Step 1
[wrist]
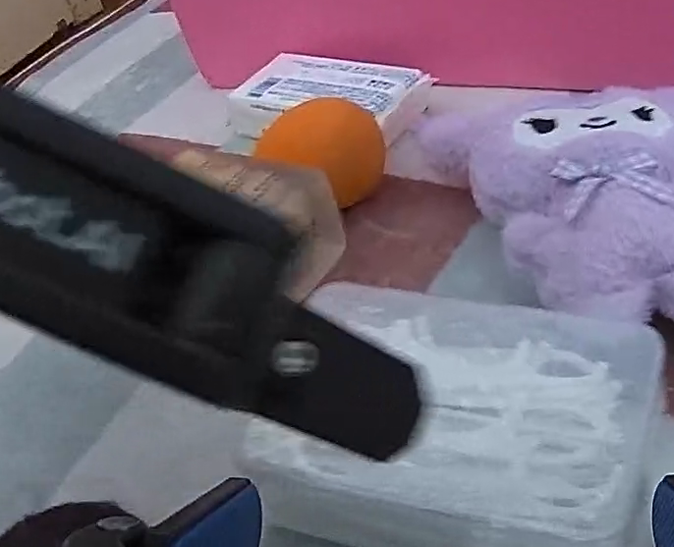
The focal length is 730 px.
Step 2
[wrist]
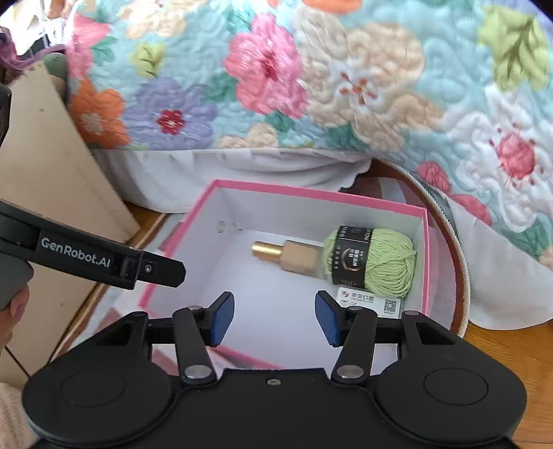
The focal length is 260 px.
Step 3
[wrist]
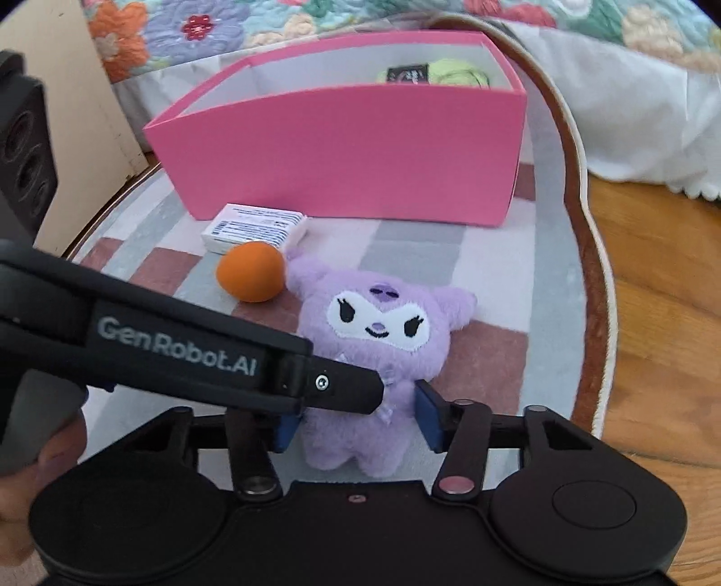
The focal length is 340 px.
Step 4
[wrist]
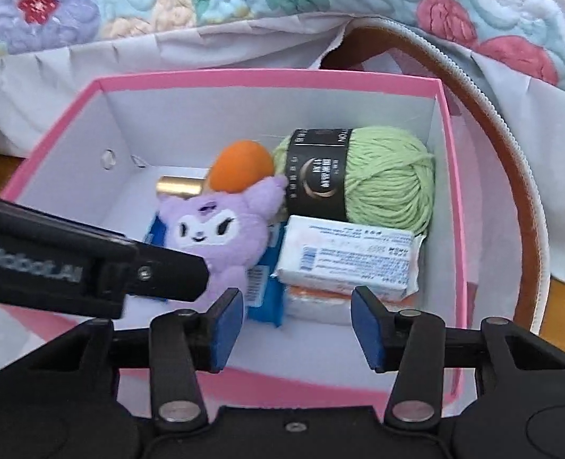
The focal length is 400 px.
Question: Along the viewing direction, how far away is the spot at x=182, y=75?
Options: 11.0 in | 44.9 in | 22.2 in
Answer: 11.0 in

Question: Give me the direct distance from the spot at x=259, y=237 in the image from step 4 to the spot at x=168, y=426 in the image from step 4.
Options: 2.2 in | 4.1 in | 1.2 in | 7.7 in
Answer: 7.7 in

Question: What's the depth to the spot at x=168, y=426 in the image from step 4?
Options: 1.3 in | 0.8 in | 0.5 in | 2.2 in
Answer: 2.2 in

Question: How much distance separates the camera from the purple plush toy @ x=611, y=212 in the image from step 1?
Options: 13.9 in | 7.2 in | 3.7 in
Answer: 7.2 in

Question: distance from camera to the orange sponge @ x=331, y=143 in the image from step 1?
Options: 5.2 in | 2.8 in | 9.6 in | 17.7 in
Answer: 9.6 in

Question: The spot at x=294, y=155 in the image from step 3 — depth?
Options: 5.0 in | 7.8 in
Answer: 7.8 in

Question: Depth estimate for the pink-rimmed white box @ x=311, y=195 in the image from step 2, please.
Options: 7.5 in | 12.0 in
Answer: 12.0 in

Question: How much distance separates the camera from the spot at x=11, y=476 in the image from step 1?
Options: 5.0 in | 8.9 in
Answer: 8.9 in

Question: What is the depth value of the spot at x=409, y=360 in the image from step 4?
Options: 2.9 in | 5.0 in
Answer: 2.9 in

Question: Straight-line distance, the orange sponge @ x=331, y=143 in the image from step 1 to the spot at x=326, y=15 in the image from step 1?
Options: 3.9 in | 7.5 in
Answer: 3.9 in

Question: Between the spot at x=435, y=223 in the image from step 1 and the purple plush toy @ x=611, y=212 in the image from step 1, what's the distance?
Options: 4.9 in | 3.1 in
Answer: 3.1 in

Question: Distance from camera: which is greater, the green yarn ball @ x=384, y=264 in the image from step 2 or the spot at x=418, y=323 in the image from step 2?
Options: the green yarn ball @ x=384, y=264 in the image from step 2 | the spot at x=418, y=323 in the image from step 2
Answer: the green yarn ball @ x=384, y=264 in the image from step 2

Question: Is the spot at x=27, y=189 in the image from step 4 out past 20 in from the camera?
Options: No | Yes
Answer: No

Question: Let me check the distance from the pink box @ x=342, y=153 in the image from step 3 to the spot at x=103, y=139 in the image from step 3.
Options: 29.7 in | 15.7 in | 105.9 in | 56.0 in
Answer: 15.7 in

